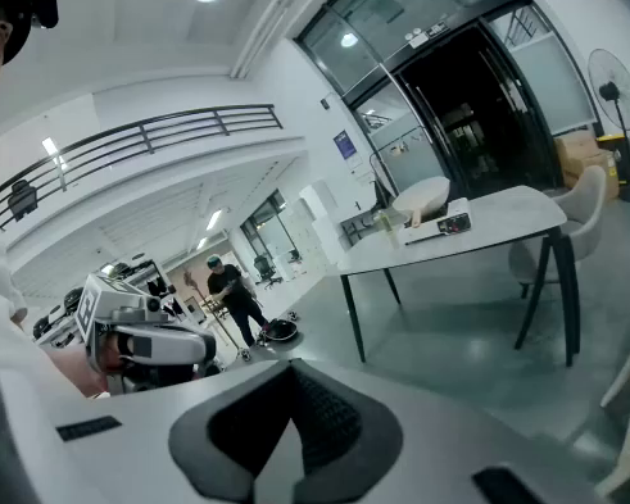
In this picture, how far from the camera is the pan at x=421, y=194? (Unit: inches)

36.7 in

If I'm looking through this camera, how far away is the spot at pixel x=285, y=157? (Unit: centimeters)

344.7 cm

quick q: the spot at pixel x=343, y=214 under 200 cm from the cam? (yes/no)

no

